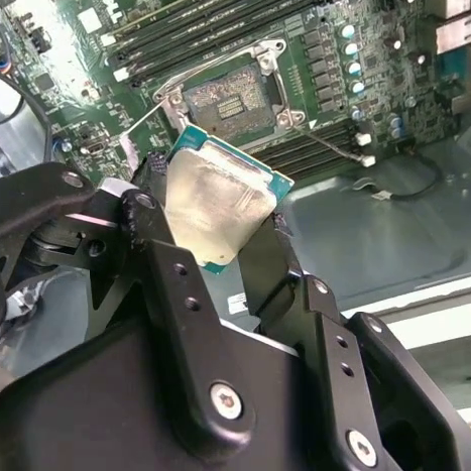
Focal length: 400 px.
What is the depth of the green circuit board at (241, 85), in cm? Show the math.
Real size ~ 32.2 cm
Opposite edges: (23, 85), (462, 85)
Size in the image = 462 - 23 = 439 px
Depth = focal length * real size / size in the image = 400 * 32.2 / 439 = 29.3 cm
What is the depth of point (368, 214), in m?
0.297
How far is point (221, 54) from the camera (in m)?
0.284
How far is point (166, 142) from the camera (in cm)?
32.5
